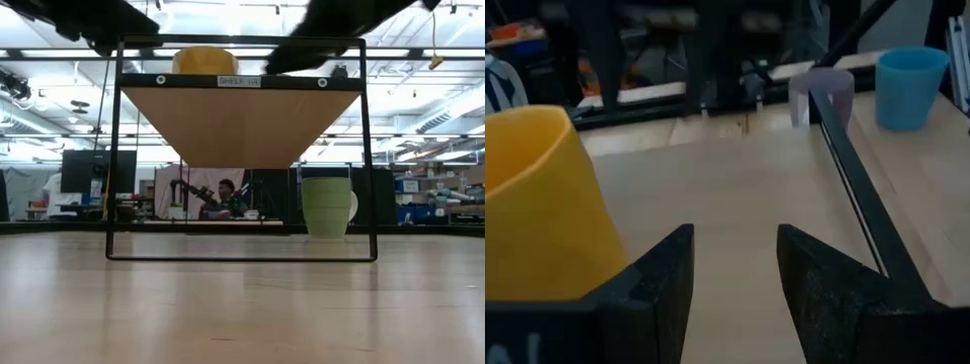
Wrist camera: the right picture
1. Would the tool's pointing direction hit within 2 in of the orange mug near [488, 204]?
1: No
2: Yes
1
